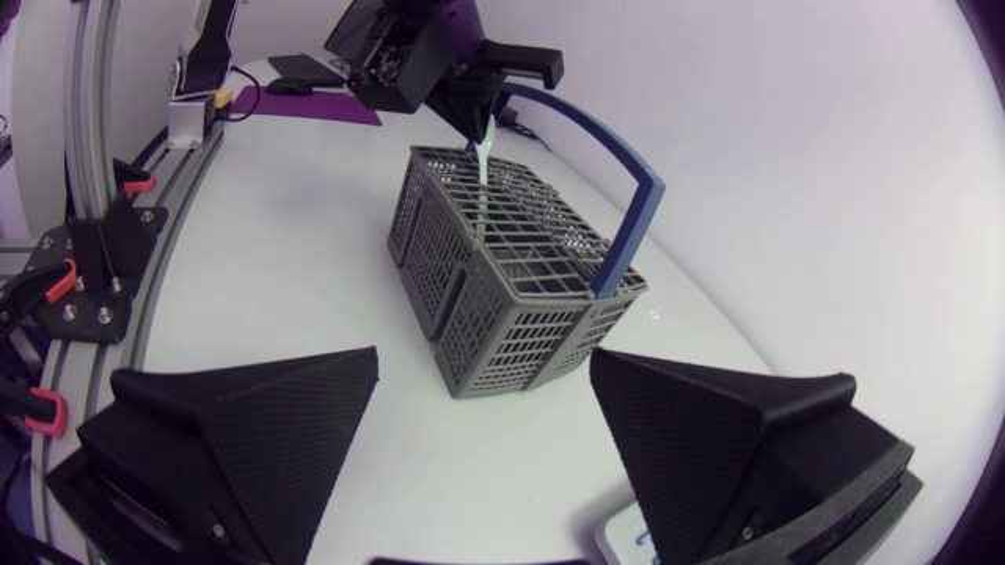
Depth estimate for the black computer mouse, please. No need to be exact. Around 69 cm
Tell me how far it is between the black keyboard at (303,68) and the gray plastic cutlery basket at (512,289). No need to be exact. Around 112 cm
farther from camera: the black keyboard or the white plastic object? The black keyboard
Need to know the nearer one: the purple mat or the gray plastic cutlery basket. The gray plastic cutlery basket
